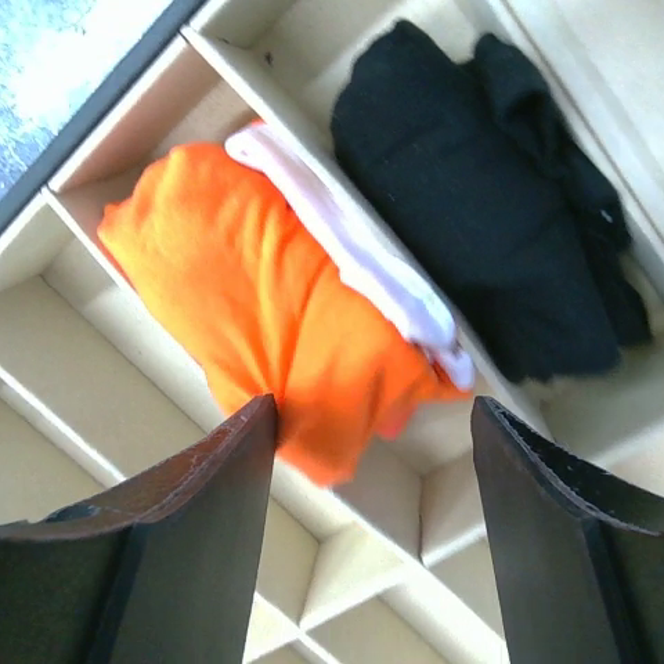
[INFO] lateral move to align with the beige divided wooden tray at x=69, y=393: Left: 10.4 centimetres.
